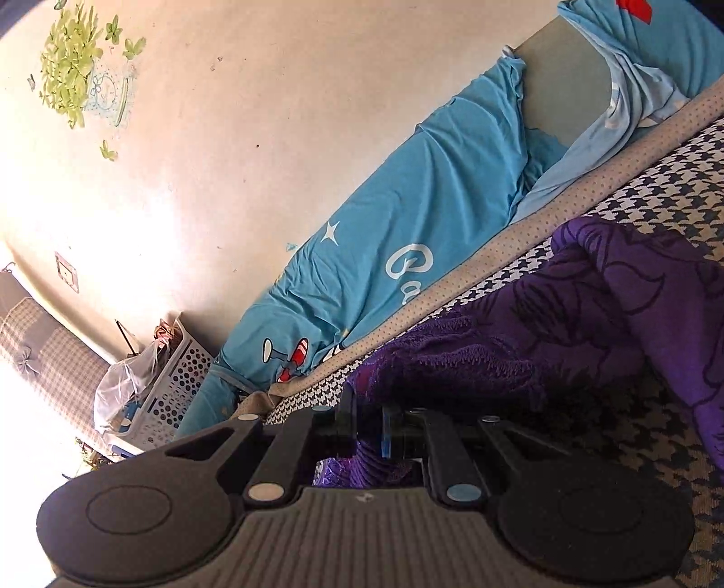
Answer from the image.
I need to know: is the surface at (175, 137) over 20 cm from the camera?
yes
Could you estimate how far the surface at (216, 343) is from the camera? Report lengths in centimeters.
94 cm
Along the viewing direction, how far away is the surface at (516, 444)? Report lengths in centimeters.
8 cm
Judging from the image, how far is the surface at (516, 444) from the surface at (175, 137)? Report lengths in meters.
0.69 m
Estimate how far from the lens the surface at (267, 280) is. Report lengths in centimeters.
71 cm
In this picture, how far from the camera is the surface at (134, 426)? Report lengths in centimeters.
66 cm
